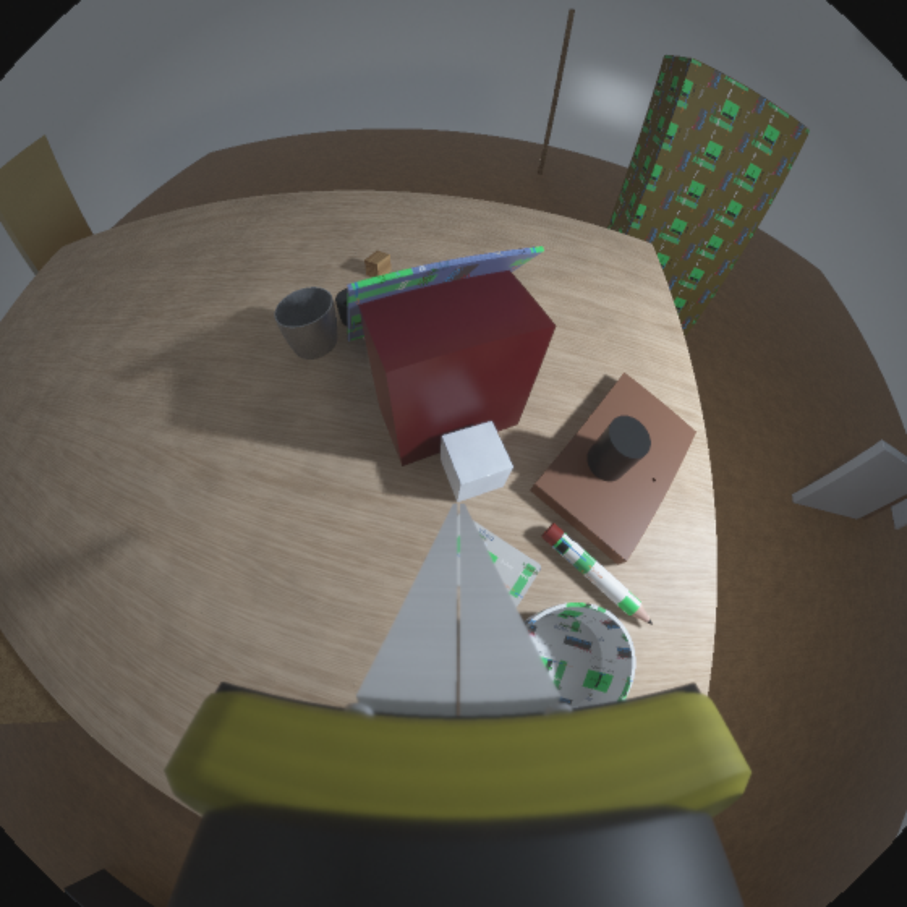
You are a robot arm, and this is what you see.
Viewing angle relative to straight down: 26°
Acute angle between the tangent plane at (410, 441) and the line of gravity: 0°
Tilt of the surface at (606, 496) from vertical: 90°
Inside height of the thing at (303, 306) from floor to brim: 5.4cm
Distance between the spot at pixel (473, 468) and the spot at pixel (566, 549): 10.5cm
